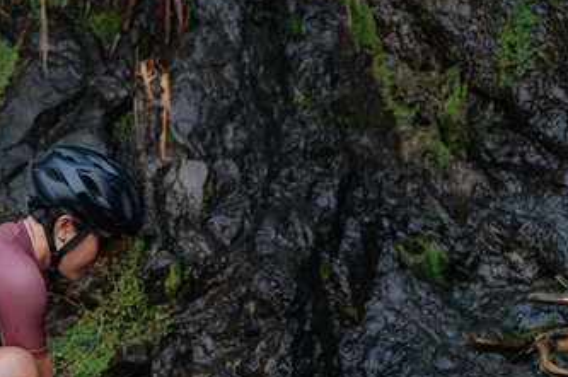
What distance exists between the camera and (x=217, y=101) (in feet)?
19.4

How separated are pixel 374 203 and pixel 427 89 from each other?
0.78m

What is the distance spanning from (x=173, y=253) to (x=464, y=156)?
5.87 ft

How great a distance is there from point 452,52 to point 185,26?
1.58 m

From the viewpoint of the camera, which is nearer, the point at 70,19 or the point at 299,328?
the point at 299,328

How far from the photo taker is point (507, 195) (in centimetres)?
585

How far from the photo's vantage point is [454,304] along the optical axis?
5.59 metres

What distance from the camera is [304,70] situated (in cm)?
610

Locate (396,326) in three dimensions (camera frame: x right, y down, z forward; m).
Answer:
(0.61, 0.75, 5.53)

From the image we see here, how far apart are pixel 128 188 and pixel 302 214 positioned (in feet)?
7.87

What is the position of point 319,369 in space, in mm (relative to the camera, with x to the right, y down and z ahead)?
(187, 945, 5315)

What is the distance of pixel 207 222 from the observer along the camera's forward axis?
5.64 meters

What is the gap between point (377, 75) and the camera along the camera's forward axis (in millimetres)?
6189

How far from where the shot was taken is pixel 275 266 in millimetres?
5463

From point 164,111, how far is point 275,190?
789mm

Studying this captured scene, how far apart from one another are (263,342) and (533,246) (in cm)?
159

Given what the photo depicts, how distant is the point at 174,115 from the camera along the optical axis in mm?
5871

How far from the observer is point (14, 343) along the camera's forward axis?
3.15m

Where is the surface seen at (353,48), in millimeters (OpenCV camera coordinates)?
(417, -834, 6188)
